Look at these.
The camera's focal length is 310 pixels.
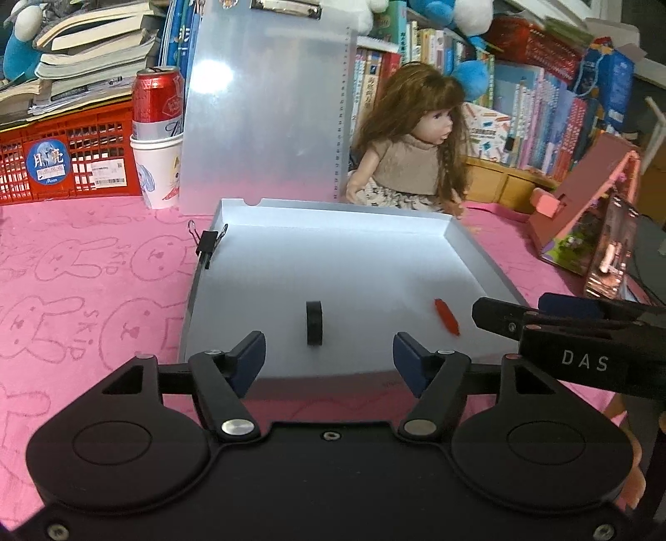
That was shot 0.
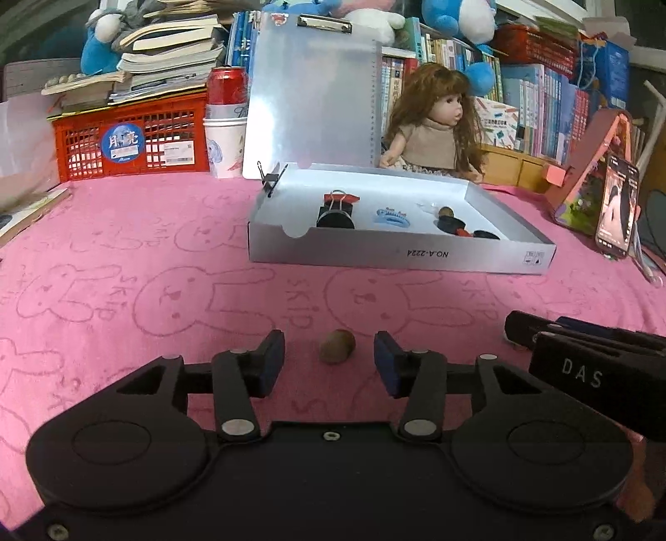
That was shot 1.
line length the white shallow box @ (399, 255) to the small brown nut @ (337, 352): 11.5 centimeters
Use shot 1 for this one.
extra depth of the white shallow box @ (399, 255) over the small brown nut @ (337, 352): 8.6 centimeters
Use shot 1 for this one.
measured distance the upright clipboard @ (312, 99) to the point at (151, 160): 31.5 centimeters
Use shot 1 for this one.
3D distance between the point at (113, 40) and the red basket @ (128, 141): 22.9 centimeters
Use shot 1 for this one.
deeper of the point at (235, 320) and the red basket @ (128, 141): the red basket @ (128, 141)
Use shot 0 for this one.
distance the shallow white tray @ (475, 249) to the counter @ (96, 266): 42.8 centimeters
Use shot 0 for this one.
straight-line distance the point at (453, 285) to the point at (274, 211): 22.0 centimeters
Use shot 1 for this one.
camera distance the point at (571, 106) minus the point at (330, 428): 46.8 centimeters
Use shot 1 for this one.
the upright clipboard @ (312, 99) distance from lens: 46.2 centimeters
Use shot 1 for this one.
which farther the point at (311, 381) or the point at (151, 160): the point at (151, 160)
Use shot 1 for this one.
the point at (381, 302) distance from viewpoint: 22.0 centimeters
